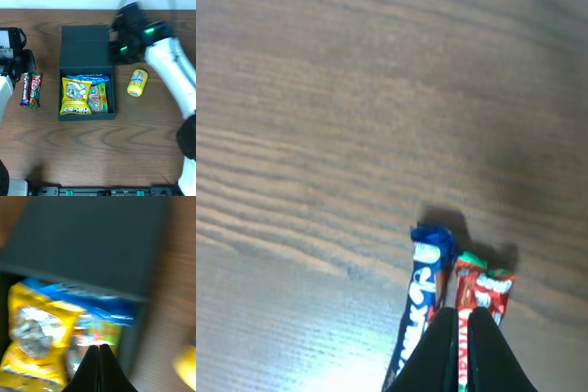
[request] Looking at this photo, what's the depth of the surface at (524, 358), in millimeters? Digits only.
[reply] 236
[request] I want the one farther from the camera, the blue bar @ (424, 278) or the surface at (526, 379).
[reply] blue bar @ (424, 278)
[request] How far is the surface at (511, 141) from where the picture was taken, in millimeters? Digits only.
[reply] 260
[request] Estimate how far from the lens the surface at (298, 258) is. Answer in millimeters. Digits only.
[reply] 271
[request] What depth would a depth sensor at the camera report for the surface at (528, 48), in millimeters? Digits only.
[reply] 269
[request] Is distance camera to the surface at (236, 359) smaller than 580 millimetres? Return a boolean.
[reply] True
